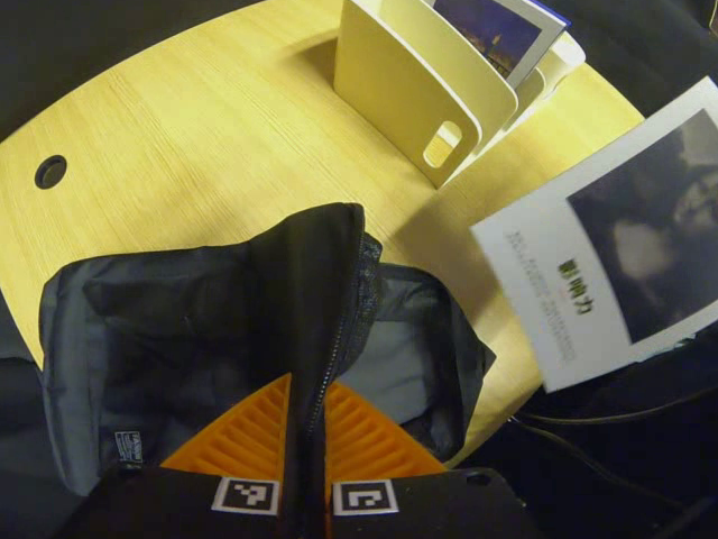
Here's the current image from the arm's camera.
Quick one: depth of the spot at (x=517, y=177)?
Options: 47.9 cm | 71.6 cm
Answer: 47.9 cm
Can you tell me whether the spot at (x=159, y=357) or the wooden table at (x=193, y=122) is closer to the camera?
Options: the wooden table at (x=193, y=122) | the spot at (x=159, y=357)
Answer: the spot at (x=159, y=357)
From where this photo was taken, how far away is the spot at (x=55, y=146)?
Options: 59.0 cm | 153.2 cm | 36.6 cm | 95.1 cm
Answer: 36.6 cm
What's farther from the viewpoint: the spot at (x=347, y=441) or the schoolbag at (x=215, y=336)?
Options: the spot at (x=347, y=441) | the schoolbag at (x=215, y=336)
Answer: the schoolbag at (x=215, y=336)
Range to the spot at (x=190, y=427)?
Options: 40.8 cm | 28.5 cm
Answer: 28.5 cm
